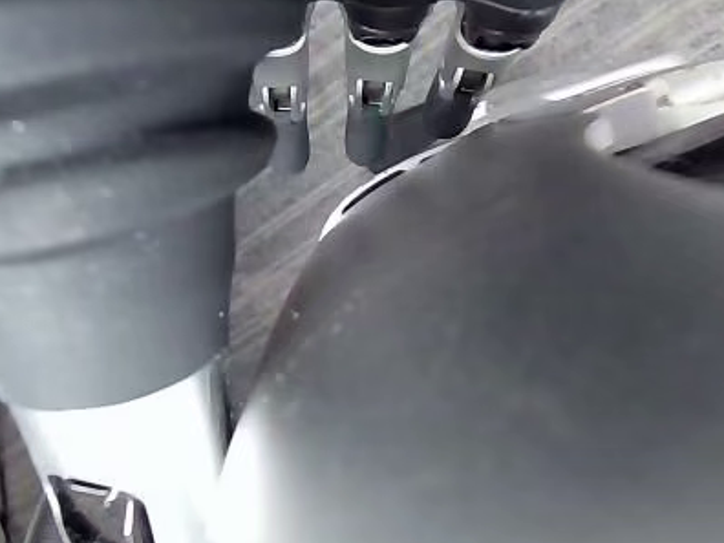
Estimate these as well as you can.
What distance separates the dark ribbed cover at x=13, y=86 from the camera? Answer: 3.6cm
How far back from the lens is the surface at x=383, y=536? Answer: 5.1cm
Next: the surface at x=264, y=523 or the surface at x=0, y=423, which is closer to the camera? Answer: the surface at x=264, y=523
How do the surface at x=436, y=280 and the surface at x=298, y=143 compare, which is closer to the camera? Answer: the surface at x=436, y=280
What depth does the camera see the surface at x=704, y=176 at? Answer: 10.6cm
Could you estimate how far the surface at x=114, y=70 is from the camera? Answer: 3.8cm
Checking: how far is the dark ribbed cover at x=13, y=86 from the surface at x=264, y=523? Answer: 4.7cm
